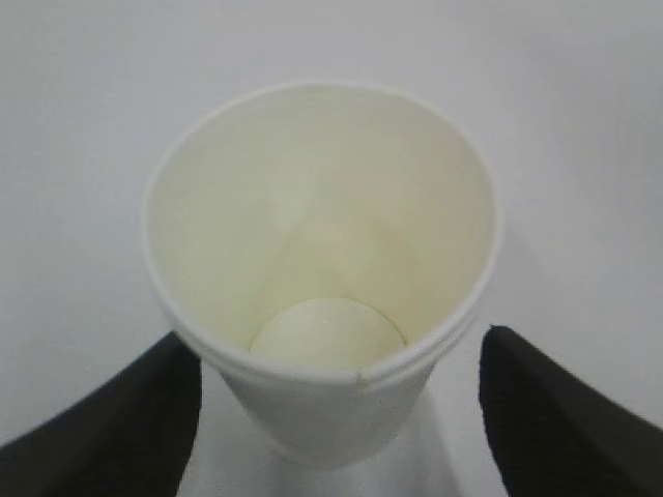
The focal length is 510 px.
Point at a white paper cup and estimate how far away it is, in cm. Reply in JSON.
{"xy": [322, 312], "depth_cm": 17.6}
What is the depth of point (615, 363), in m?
0.17
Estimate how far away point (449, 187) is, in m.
0.11
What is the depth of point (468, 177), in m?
0.11
